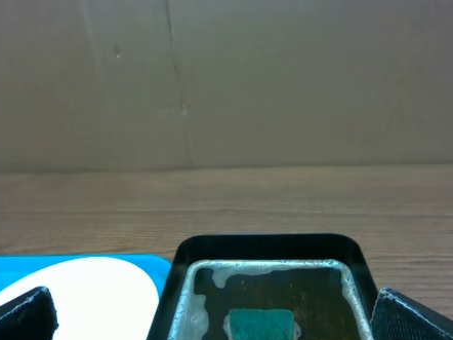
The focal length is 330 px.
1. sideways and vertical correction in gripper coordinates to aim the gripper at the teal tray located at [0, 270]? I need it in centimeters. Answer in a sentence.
In the tool frame, pointing the fingers straight at the teal tray located at [0, 270] calls for a shift of 26.5 cm left and 19.8 cm down.
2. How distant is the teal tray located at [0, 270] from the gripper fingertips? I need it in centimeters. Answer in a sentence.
Measured at the fingertips, my distance to the teal tray located at [0, 270] is 41.8 cm.
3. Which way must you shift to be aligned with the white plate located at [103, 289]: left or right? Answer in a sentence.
The lateral correction needed for the white plate located at [103, 289] is to the left.
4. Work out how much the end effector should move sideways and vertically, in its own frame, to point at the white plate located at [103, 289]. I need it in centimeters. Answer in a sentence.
To line the gripper up with the white plate located at [103, 289] in its own frame, it should move 12.1 cm left and 18.3 cm down.
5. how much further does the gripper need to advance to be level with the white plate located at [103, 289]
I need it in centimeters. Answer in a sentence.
The forward distance from the fingertips along the gripper's axis to the white plate located at [103, 289] is 20.8 cm.
